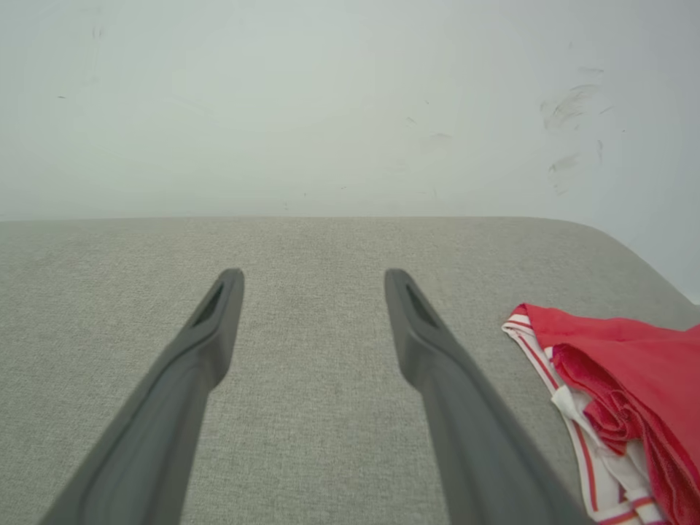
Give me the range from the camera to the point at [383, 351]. 28.5 centimeters.
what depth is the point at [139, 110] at 56.9 centimeters from the camera.
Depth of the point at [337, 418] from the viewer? Maybe 23.8 centimeters.
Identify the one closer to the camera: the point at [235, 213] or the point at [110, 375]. The closer one is the point at [110, 375].
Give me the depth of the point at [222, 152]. Estimated at 60.9 centimeters.
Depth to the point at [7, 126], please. The point at [7, 126] sits about 57.7 centimeters away.
